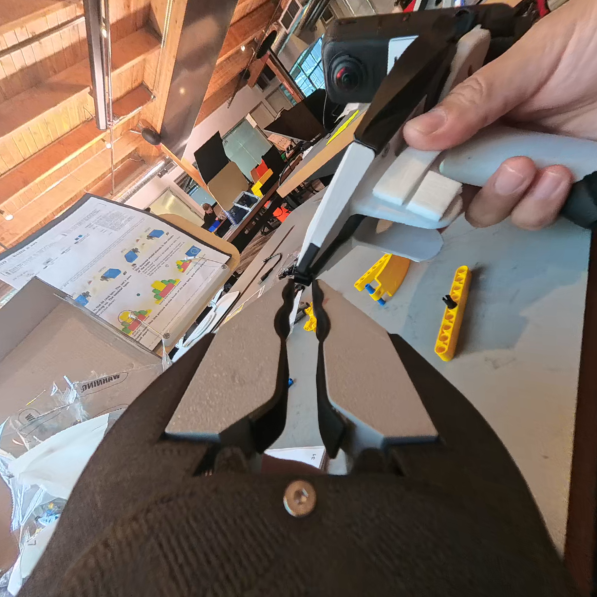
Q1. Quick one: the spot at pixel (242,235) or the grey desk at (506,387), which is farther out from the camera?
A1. Of the grey desk at (506,387) and the spot at pixel (242,235), the more distant from the viewpoint is the spot at pixel (242,235).

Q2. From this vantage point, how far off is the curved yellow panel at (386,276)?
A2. Measured from the camera, the curved yellow panel at (386,276) is 231 mm away.

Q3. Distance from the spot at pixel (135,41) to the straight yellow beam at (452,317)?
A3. The distance separating the straight yellow beam at (452,317) and the spot at pixel (135,41) is roughly 6261 mm.

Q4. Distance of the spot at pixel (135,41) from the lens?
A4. The depth at the spot at pixel (135,41) is 4352 mm.

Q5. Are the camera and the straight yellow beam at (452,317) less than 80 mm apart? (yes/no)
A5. No.

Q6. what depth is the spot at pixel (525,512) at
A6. Looking through the camera, the spot at pixel (525,512) is about 49 mm away.

